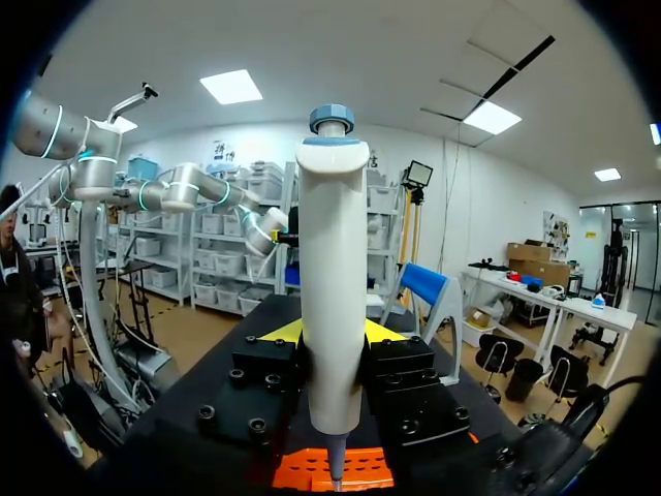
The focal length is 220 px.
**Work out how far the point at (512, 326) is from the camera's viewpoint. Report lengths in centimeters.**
215.4 cm.

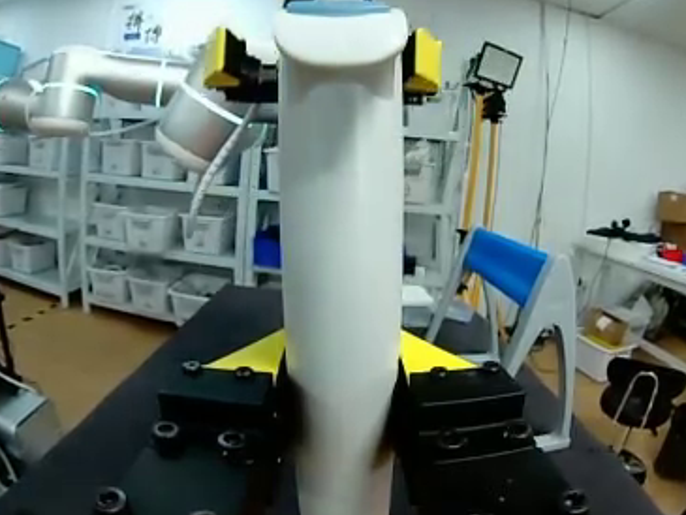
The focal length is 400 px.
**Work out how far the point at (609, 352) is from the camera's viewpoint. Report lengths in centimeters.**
190.2 cm.

